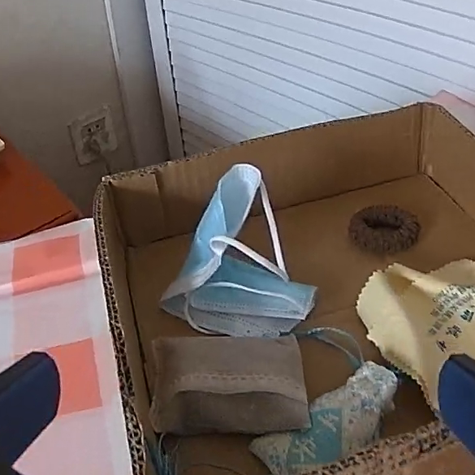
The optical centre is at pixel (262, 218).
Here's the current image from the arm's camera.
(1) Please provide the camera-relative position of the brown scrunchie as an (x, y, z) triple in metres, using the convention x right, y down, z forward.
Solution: (0.089, 0.009, 0.404)
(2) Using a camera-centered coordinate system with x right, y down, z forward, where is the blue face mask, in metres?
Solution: (-0.015, 0.045, 0.351)
